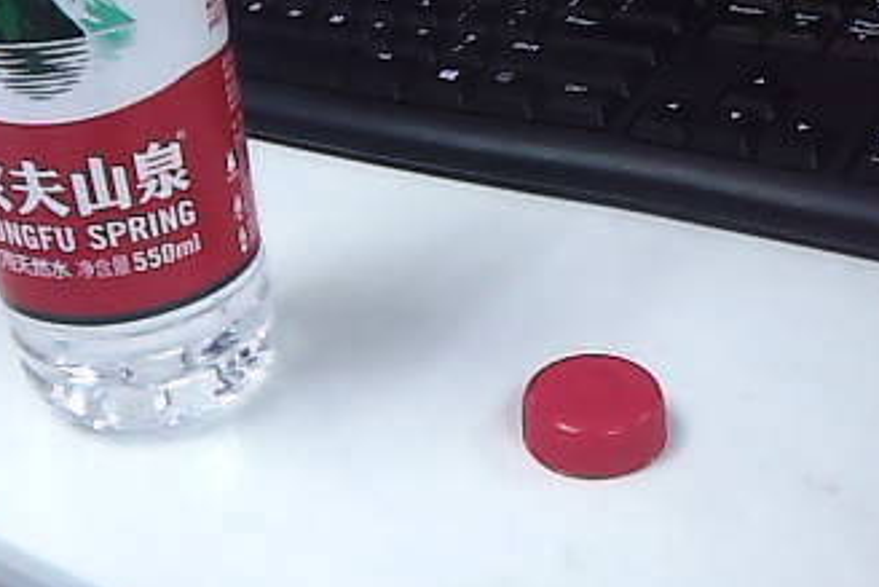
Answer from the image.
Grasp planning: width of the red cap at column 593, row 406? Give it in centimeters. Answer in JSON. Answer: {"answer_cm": 3.0}
